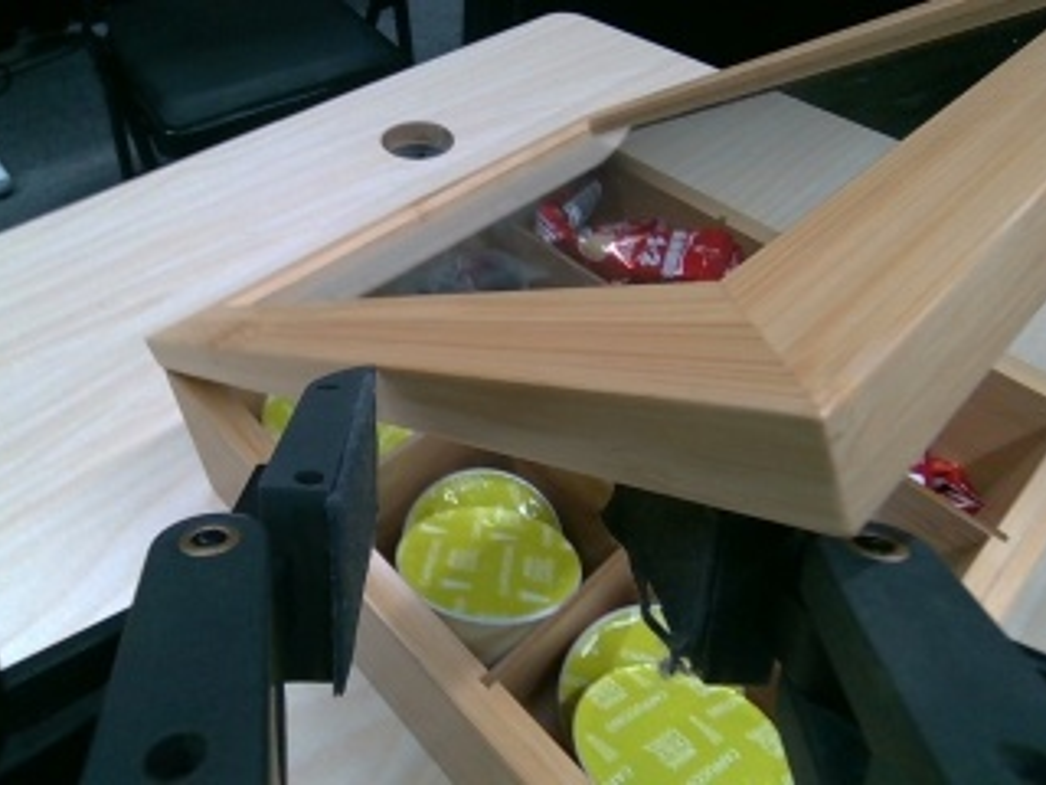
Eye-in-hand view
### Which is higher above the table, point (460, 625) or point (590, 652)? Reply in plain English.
It's point (460, 625).

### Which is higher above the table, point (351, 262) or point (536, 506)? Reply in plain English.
Point (351, 262) is higher.

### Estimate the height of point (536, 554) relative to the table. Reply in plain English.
Its height is 6.4 centimetres.

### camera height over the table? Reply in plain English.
It's 25.3 centimetres up.

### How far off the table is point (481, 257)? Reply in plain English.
Its height is 6.8 centimetres.

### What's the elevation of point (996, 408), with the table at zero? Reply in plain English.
It's 6.0 centimetres up.

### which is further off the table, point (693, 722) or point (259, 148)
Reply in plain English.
It's point (693, 722).

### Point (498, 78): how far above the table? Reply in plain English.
Its height is 0.0 centimetres.

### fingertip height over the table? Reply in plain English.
I'd estimate 16.2 centimetres.

